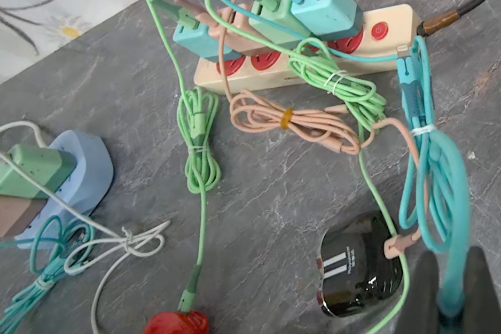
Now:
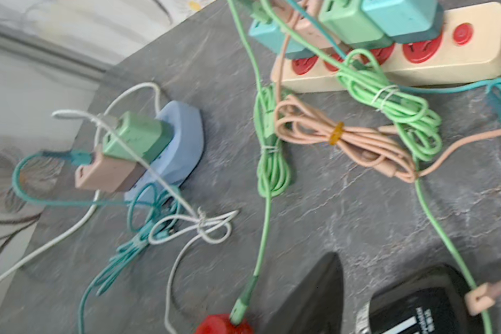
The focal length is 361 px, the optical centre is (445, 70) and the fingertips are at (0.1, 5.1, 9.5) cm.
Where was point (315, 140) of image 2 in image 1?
[267, 127]
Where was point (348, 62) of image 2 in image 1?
[298, 52]
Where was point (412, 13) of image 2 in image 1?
[336, 14]
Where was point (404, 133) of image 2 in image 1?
[354, 110]
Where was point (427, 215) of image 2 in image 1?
[364, 175]
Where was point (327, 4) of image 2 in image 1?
[256, 9]
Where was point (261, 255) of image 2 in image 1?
[203, 248]
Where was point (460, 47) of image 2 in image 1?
[378, 41]
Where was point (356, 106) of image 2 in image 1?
[287, 102]
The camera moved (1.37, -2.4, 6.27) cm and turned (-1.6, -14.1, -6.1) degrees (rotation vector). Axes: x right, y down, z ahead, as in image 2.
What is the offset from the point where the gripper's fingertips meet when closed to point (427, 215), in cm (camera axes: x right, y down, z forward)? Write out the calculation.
Same point in image 1: (364, 175)
Lens distortion: small
Without the rotation = (364, 175) rotated by (1.6, 14.1, 6.1) degrees = (445, 157)
Shift in y = 157 − 215 = -58 px
Pixels from centre = 157 − 70 = 87 px
Depth = (focal length × move down − pixels from centre × move ahead) ÷ shift = (361 × (-2.4) − 87 × 6.27) ÷ (-58) = (-866.4 − 545.49) ÷ (-58) = -1411.89 ÷ (-58) = 24.3 cm
Right of the camera ≈ -1.2 cm
Down from the camera ≈ 9.2 cm
From the fingertips = (right, down, depth) − fingertips = (-1.2, 9.2, 24.3) − (0.1, 5.1, 9.5) = (-1.3, 4.1, 14.8) cm
Between the fingers? no
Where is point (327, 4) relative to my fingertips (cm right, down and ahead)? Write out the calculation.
Same point in image 1: (256, 9)
Lens distortion: small
Without the rotation = (256, 9) rotated by (1.6, 14.1, 6.1) degrees = (364, -9)
Shift in x = 364 − 327 = 37 px
Pixels from centre = 364 − 445 = -81 px
Depth = (focal length × move right − pixels from centre × move ahead) ÷ shift = (361 × 1.37 − (-81) × 6.27) ÷ 37 = (494.57 − (-507.87)) ÷ 37 = 1002.44 ÷ 37 = 27.1 cm
Right of the camera ≈ -8.9 cm
Down from the camera ≈ -4.6 cm
From the fingertips = (right, down, depth) − fingertips = (-8.9, -4.6, 27.1) − (0.1, 5.1, 9.5) = (-9.0, -9.7, 17.6) cm
Between the fingers? no
